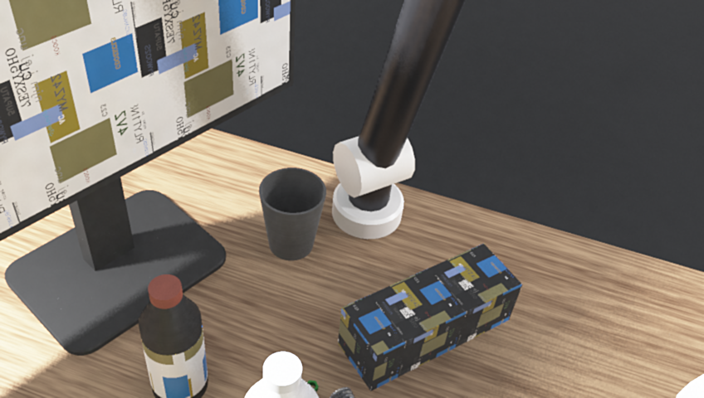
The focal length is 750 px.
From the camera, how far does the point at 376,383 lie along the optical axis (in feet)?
2.65

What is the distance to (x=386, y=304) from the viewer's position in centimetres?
81.2

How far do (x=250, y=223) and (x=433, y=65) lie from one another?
1.148 feet

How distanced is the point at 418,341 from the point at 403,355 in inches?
0.90

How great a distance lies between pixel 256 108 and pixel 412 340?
183.7 cm

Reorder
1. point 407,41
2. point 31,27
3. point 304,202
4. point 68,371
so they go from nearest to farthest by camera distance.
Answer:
point 31,27
point 407,41
point 68,371
point 304,202

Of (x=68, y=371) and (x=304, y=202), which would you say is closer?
(x=68, y=371)

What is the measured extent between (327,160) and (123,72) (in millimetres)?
1631

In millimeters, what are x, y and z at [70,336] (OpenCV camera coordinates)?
(-309, 151, 823)

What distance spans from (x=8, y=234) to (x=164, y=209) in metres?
0.24

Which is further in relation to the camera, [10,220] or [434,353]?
[434,353]

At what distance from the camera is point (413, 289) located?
0.83m

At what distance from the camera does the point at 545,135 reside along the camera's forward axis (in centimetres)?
253.9

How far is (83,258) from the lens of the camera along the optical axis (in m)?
0.90

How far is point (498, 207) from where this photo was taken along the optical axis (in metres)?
2.27

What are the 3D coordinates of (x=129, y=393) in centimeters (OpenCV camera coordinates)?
(-23.5, 20.6, 79.1)

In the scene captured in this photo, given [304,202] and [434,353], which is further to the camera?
[304,202]

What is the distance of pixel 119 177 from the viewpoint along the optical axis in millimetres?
819

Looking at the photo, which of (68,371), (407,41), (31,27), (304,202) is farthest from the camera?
(304,202)

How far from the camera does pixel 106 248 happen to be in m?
0.88

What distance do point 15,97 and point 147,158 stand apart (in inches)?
7.46

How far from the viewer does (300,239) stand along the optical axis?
902 mm

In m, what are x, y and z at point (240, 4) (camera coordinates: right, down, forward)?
(-0.121, -0.211, 0.811)
